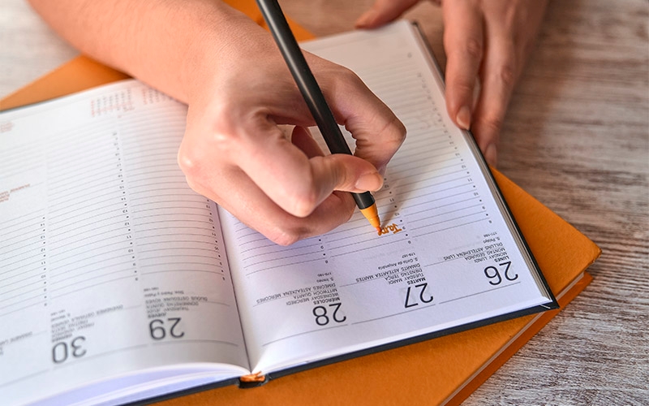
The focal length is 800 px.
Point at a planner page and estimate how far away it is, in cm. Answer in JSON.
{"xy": [413, 244], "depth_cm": 39.8}
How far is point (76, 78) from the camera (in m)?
0.49
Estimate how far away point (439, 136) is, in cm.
44.3
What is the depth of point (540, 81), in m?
0.51
